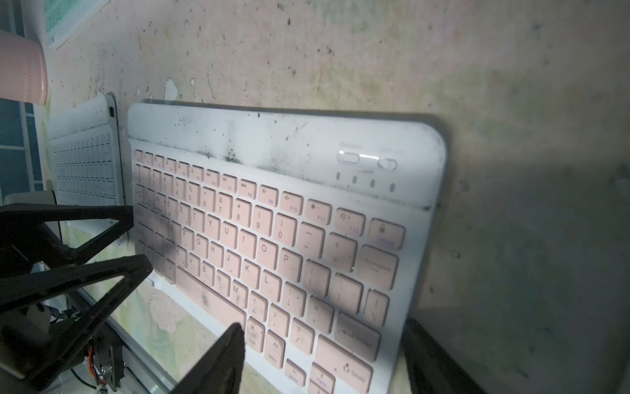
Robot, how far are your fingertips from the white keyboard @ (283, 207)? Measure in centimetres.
approx 5.6 cm
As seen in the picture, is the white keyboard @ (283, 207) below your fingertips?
no
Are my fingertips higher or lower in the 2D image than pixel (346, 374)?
higher
